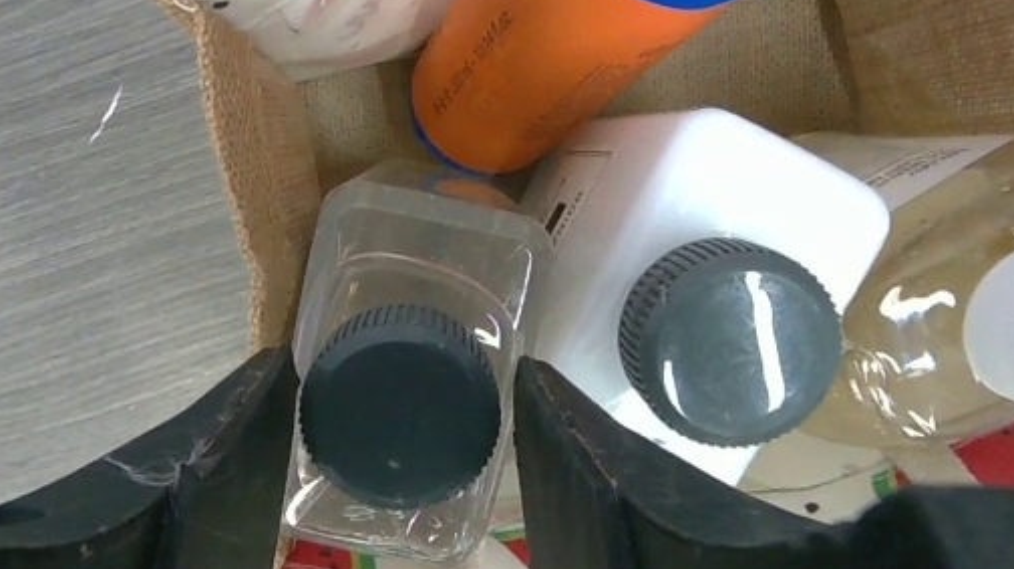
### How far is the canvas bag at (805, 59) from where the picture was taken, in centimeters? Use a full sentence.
The canvas bag at (805, 59) is at a depth of 29.1 centimeters.

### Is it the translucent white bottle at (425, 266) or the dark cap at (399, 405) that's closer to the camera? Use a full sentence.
Of the translucent white bottle at (425, 266) and the dark cap at (399, 405), the lower depth value goes to the dark cap.

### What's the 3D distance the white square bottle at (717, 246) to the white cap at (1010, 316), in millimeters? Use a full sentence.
Taking depth into account, the white square bottle at (717, 246) and the white cap at (1010, 316) are 54 millimeters apart.

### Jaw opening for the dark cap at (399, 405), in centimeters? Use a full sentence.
Edge to edge, the dark cap at (399, 405) spans 3.4 centimeters.

